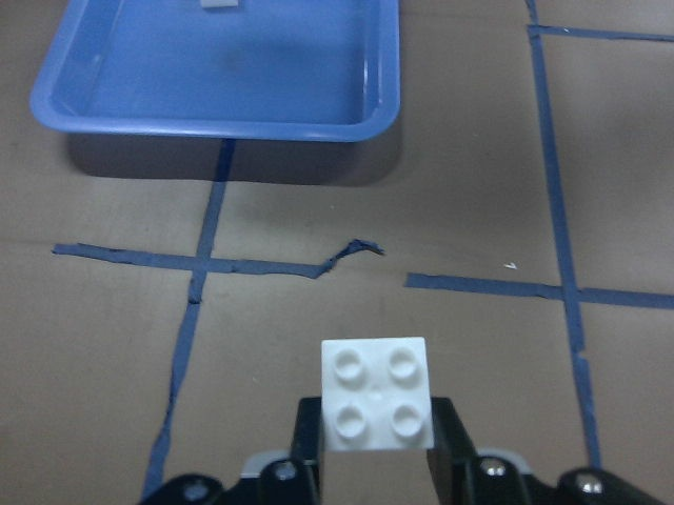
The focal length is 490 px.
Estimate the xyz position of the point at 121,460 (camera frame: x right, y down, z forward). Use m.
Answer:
(-0.121, 0.116, 0.272)

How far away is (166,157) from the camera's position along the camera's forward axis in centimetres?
36.2

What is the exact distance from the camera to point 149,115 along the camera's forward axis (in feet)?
1.25

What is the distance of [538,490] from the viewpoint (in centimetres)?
11.2

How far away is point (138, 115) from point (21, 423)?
23.0cm

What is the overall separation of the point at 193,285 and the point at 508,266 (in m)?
0.21

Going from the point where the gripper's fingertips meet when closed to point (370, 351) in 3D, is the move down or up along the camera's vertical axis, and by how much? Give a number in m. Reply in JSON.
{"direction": "up", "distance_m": 0.027}

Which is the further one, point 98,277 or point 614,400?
point 98,277

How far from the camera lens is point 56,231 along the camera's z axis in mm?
336

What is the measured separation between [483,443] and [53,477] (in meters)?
0.24

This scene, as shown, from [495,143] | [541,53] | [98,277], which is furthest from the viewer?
[541,53]

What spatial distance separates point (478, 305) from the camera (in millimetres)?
310

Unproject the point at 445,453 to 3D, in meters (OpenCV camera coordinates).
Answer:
(0.028, 0.053, 0.129)

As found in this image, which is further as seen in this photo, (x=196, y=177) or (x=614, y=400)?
(x=196, y=177)

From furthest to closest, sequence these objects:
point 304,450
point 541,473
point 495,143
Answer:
1. point 495,143
2. point 541,473
3. point 304,450

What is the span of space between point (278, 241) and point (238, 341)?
0.237 ft

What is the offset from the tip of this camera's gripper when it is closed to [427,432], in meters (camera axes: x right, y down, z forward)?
(0.014, -0.006, -0.019)

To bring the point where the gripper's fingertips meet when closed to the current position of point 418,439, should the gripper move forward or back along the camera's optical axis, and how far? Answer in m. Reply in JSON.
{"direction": "back", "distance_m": 0.019}

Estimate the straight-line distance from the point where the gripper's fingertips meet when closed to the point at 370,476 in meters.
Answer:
0.12

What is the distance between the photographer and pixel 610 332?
301mm

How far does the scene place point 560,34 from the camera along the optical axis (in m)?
0.42

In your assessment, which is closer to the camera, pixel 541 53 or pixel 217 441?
pixel 217 441

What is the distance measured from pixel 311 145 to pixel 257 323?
0.14m

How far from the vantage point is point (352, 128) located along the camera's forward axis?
1.084 feet

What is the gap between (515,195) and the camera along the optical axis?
1.135 feet

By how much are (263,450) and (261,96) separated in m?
0.26

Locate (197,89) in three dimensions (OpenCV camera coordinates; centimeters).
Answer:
(-11.3, -13.0, 39.2)
